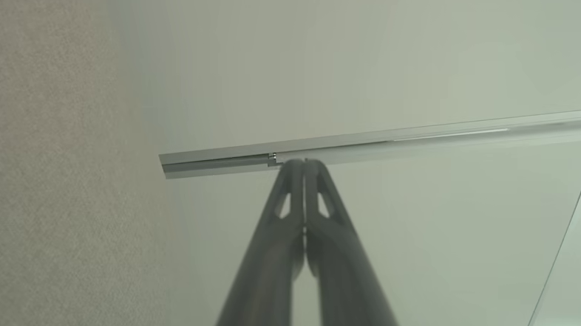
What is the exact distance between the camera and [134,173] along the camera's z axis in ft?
1.183

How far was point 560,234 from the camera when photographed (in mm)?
979

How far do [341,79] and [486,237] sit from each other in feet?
2.077

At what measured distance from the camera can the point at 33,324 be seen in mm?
210

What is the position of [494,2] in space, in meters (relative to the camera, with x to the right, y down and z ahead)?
(0.383, -0.302, 0.636)

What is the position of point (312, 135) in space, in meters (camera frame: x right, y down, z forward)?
(0.048, -0.061, 0.775)

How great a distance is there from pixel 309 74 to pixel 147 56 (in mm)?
301

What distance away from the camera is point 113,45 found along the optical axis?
1.134ft

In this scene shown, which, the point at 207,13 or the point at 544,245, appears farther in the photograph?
the point at 544,245

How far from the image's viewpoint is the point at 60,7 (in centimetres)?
26.4

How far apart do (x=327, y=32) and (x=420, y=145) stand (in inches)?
13.36

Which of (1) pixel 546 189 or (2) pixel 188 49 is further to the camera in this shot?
(1) pixel 546 189

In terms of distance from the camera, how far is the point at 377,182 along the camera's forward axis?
0.856m

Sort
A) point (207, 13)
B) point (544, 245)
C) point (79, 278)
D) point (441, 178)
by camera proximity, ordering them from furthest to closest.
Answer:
point (544, 245), point (441, 178), point (207, 13), point (79, 278)

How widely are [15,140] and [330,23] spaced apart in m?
0.551

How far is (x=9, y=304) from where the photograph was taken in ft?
0.641

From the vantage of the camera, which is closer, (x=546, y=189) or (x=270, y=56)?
(x=270, y=56)

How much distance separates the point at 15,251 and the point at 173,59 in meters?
0.526

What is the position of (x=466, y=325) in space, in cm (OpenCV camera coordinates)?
(58.5, 54.2, 118.4)

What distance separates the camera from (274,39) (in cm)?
65.8

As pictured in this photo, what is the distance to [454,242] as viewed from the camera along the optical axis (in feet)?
3.195

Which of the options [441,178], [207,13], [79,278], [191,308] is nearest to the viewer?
[79,278]

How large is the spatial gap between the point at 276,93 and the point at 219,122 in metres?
0.132
